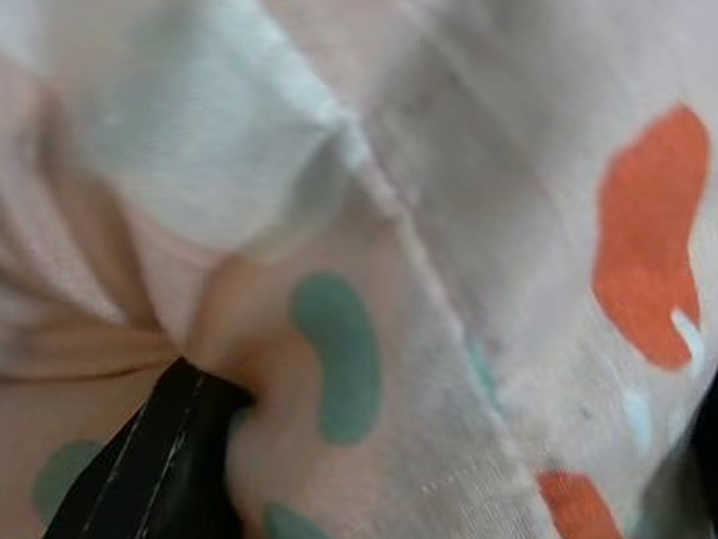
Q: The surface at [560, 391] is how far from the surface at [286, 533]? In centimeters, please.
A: 3.1
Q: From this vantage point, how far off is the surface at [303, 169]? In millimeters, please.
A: 68
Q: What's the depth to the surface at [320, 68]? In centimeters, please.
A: 6.7
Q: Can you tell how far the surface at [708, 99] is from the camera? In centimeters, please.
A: 7.8
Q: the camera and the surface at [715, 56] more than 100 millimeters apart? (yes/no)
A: No
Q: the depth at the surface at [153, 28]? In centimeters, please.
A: 6.7
